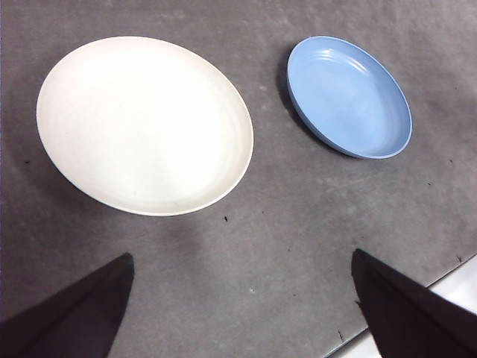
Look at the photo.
What does the white plate located at column 145, row 124 measure across? No need to be exact. Spell it out.
twenty centimetres
What's the camera depth reading for the blue plate located at column 349, row 96? No need to be exact. Spell it out.
forty-nine centimetres
Quick one: depth of the white plate located at column 145, row 124? No need to be exact. Spell it out.
thirty-five centimetres
